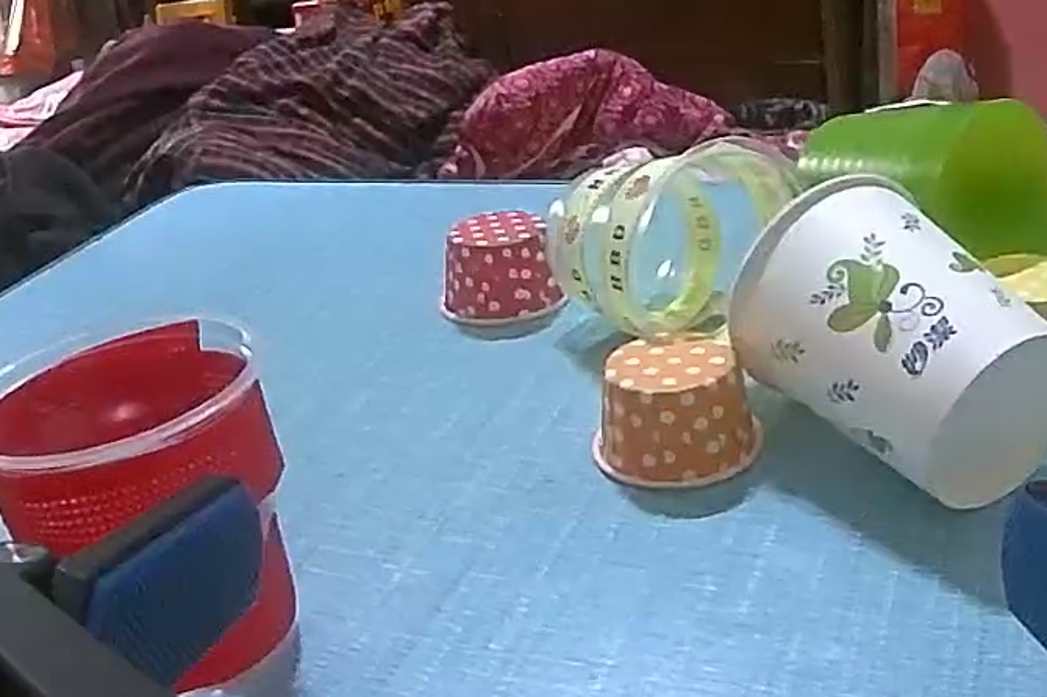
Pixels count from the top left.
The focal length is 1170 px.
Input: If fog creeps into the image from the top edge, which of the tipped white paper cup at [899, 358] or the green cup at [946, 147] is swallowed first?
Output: the green cup
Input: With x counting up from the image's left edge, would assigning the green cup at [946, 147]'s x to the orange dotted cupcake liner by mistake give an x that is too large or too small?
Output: too large
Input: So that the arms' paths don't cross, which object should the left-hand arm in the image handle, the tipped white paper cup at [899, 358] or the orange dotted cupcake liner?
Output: the orange dotted cupcake liner
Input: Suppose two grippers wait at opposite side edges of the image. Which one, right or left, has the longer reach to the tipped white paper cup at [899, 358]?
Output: left
